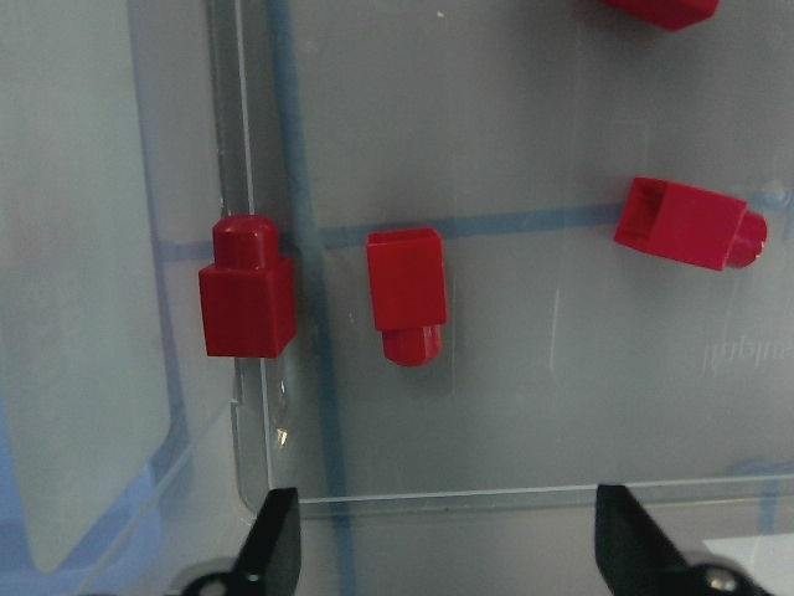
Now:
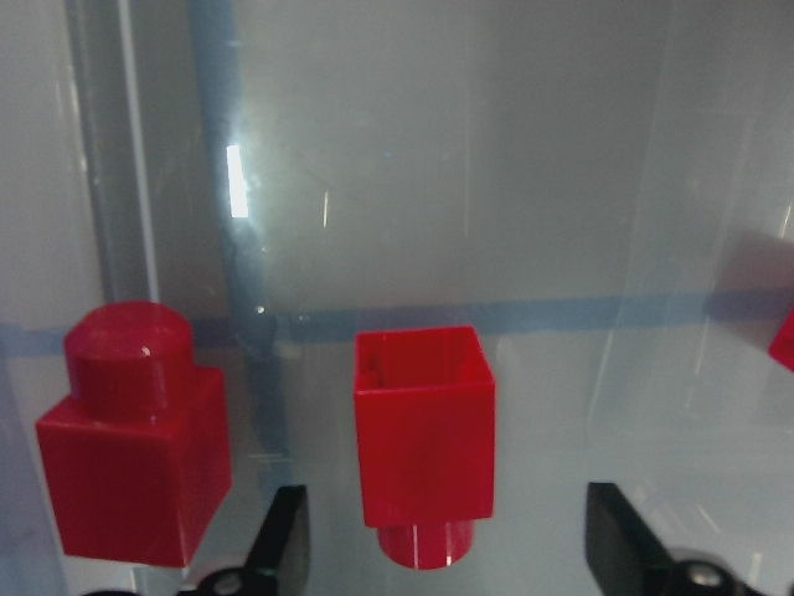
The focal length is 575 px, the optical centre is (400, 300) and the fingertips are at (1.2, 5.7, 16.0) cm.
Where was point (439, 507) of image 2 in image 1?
[416, 312]
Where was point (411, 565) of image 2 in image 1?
[404, 364]
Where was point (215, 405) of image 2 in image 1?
[287, 276]
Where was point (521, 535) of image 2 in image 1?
[479, 375]
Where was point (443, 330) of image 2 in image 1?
[416, 230]
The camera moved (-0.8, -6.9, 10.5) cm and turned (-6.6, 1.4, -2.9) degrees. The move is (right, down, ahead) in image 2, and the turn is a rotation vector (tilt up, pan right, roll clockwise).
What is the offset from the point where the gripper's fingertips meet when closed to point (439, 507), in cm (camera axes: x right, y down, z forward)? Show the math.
Match in image 1: (416, 312)
Lens distortion: small
Corrected for the turn = (416, 312) rotated by (6.6, -1.4, 2.9) degrees = (403, 246)
Disparity in y = 246 - 507 = -261 px
Pixels from centre = 246 - 300 = -54 px
Depth = (focal length * move down - pixels from centre * move ahead) / disparity = (575 * (-6.9) - (-54) * 10.5) / (-261) = (-3967.5 - (-567)) / (-261) = -3400.5 / (-261) = 13.0 cm
Right of the camera = (x - centre x) * depth / focal length = (439 - 400) * 13.0 / 575 = 0.9 cm
Down from the camera = (y - centre y) * depth / focal length = (507 - 300) * 13.0 / 575 = 4.7 cm
Offset = (right, down, depth) - fingertips = (0.9, 4.7, 13.0) - (1.2, 5.7, 16.0) = (-0.3, -1.0, -3.0) cm
Is that point where the fingertips would close? maybe
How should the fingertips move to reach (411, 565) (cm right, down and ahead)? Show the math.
Match in image 1: (404, 364)
Lens distortion: small
Corrected for the turn = (404, 364) rotated by (6.6, -1.4, 2.9) degrees = (388, 297)
Disparity in y = 297 - 565 = -268 px
Pixels from centre = 297 - 300 = -3 px
Depth = (focal length * move down - pixels from centre * move ahead) / disparity = (575 * (-6.9) - (-3) * 10.5) / (-268) = (-3967.5 - (-31.5)) / (-268) = -3936 / (-268) = 14.7 cm
Right of the camera = (x - centre x) * depth / focal length = (411 - 400) * 14.7 / 575 = 0.3 cm
Down from the camera = (y - centre y) * depth / focal length = (565 - 300) * 14.7 / 575 = 6.8 cm
Offset = (right, down, depth) - fingertips = (0.3, 6.8, 14.7) - (1.2, 5.7, 16.0) = (-0.9, 1.1, -1.3) cm
Is that point where the fingertips would close? yes
